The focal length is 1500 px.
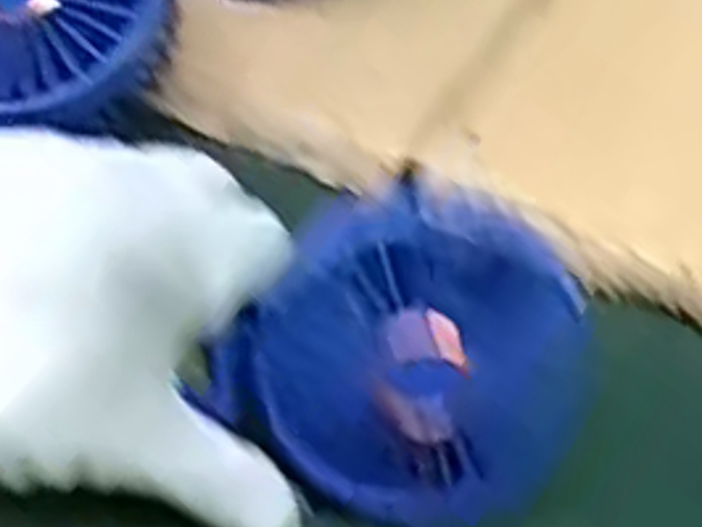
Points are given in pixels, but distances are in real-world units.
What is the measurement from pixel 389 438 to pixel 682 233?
0.16m

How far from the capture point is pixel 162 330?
37.2 cm

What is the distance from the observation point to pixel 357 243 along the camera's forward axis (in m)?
0.38

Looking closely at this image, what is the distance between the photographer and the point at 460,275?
384 millimetres

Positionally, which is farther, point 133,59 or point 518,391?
point 133,59

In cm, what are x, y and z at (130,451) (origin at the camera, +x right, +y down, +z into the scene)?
(-5.5, 4.7, 37.8)

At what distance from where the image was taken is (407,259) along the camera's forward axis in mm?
380

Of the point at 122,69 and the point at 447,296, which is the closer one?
the point at 447,296

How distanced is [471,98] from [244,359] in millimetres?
164

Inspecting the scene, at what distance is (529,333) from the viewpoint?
1.282ft

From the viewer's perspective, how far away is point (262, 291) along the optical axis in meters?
0.39

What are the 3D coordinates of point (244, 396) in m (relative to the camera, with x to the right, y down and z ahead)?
(-0.029, 0.036, 0.404)

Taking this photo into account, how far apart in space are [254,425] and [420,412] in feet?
0.15

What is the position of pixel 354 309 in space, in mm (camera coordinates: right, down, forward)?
(1, 12, 387)

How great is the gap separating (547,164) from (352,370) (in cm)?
15.1

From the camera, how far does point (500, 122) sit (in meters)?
0.52

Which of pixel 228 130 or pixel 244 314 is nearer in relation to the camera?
pixel 244 314

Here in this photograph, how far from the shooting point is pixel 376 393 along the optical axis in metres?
0.39

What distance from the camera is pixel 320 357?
0.39 meters

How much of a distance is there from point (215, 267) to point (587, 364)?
102 mm

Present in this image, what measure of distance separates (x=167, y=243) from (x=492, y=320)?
86mm
